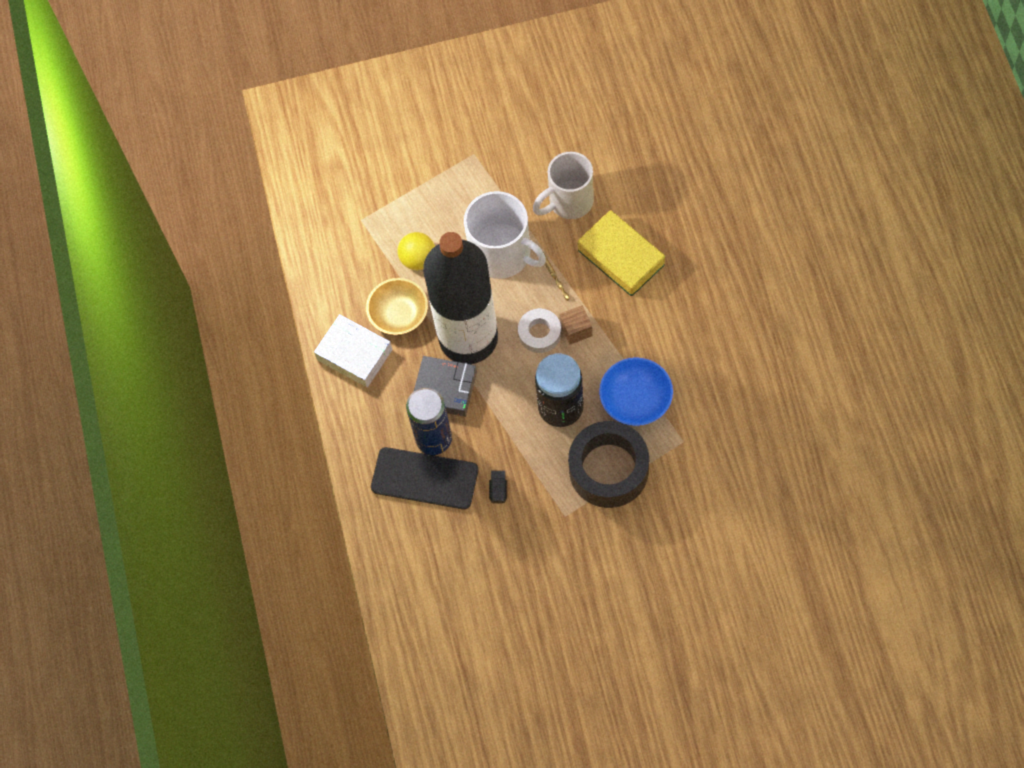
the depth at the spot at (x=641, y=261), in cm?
276 cm
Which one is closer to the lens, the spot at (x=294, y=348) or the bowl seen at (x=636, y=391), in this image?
the bowl seen at (x=636, y=391)
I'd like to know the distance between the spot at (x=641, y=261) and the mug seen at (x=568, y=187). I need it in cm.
18 cm
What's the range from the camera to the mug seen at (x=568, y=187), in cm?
284 cm
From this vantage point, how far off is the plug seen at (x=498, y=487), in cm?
265 cm
